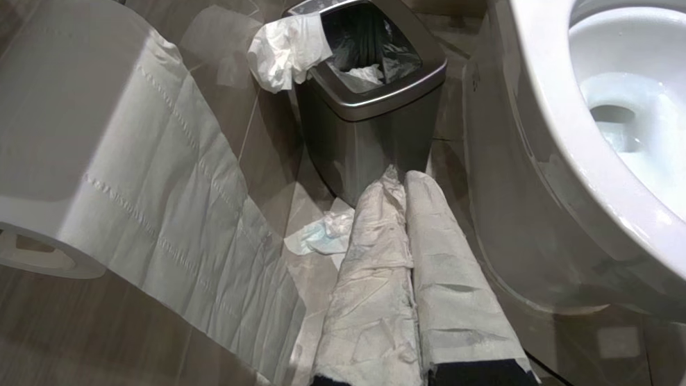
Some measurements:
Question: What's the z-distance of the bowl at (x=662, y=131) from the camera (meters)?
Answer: 0.601

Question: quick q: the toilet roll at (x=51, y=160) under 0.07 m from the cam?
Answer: no

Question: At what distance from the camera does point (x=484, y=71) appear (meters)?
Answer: 0.805

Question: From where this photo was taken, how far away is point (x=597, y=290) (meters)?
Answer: 0.591

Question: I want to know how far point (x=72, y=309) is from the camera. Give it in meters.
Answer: 0.293

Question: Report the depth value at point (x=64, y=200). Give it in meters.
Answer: 0.161

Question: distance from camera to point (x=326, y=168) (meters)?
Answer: 0.792

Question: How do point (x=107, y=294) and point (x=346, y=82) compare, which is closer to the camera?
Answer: point (x=107, y=294)

